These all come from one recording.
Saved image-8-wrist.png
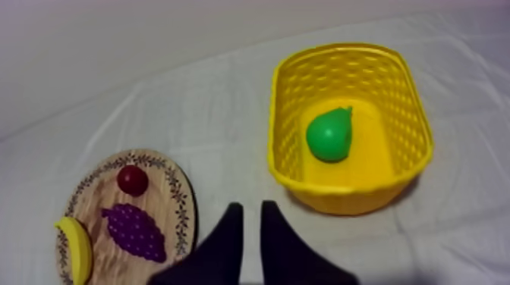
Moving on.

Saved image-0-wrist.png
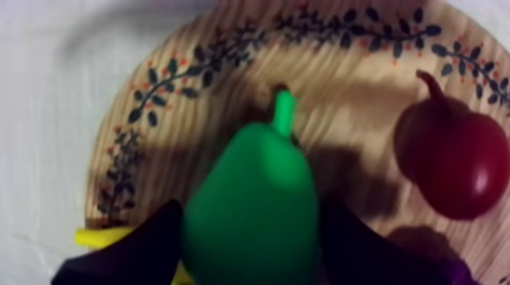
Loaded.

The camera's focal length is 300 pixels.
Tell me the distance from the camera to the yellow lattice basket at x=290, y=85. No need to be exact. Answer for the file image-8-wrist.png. 42 cm or so.
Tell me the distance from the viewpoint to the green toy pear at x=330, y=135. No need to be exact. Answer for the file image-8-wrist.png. It's roughly 38 cm from the lens.
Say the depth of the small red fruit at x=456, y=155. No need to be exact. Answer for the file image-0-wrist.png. About 10 cm.
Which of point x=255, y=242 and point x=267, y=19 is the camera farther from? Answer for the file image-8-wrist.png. Point x=267, y=19 sits farther back.
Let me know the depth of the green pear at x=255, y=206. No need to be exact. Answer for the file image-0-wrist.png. The camera is 10 cm from the green pear at x=255, y=206.
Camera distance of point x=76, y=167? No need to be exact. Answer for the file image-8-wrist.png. 54 cm or so.
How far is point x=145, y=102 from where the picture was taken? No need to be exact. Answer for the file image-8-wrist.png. It's roughly 59 cm from the lens.
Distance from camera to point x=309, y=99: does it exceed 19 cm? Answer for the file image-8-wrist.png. yes
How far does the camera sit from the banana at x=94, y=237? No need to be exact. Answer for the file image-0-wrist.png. Depth: 14 cm.
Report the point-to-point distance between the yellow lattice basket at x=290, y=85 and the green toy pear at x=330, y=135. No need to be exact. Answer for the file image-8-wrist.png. Roughly 9 cm.
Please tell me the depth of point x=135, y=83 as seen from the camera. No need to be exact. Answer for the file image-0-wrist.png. Looks like 13 cm.
